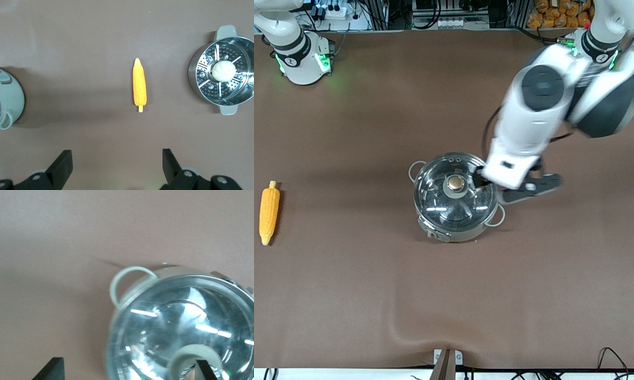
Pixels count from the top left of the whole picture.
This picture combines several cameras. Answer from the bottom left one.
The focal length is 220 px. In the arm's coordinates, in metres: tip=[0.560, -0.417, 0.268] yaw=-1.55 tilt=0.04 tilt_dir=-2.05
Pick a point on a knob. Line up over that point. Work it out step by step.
Knob: at (187, 379)
Spot straight below the gripper: (133, 318)
Error right in the picture: about 0.061 m
Error up in the picture: about -0.051 m
Picture right, in the arm's axes = (cos(yaw), sin(yaw)) = (cos(-1.55), sin(-1.55)) = (0.021, -1.000)
Picture up, in the arm's axes = (-sin(yaw), cos(yaw)) = (1.000, 0.021)
Move = error right * picture right + error up * picture up = 0.061 * (0.021, -1.000) + (-0.051) * (1.000, 0.021) = (-0.050, -0.062) m
New position = tip + move = (0.560, -0.417) + (-0.050, -0.062) = (0.510, -0.479) m
Distance to move = sqrt((-0.050)^2 + (-0.062)^2) = 0.080 m
Lined up to begin with (within 0.02 m)? 0.080 >= 0.02, so no
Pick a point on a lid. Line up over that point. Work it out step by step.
Lid: at (188, 320)
Spot straight below the gripper: (133, 318)
Error right in the picture: about 0.100 m
Error up in the picture: about -0.025 m
Picture right, in the arm's axes = (cos(yaw), sin(yaw)) = (cos(-1.55), sin(-1.55)) = (0.021, -1.000)
Picture up, in the arm's axes = (-sin(yaw), cos(yaw)) = (1.000, 0.021)
Move = error right * picture right + error up * picture up = 0.100 * (0.021, -1.000) + (-0.025) * (1.000, 0.021) = (-0.023, -0.101) m
New position = tip + move = (0.560, -0.417) + (-0.023, -0.101) = (0.537, -0.518) m
Distance to move = sqrt((-0.023)^2 + (-0.101)^2) = 0.104 m
Lined up to begin with (within 0.02 m)? 0.104 >= 0.02, so no
